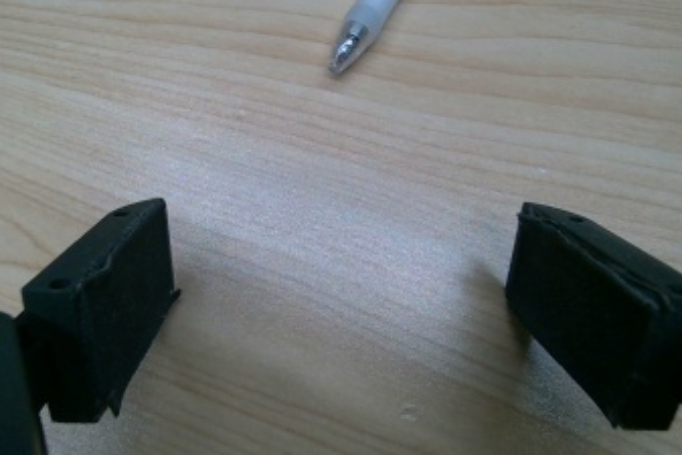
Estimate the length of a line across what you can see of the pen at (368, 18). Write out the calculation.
Actual size ≈ 1.0 cm
Edge pixels: (352, 8), (381, 26)
Size in the image = sqrt((381 - 352)^2 + (26 - 8)^2) = 34 px
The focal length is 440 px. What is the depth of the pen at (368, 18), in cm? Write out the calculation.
Distance = focal length * actual size / size in the image = 440 * 1.0 / 34 = 12.9 cm
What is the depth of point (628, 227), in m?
0.109
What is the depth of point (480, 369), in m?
0.094
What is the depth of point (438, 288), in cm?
10.2
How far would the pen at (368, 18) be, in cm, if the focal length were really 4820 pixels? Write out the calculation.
Distance = focal length * actual size / size in the image = 4820 * 1.0 / 34 = 141.8 cm
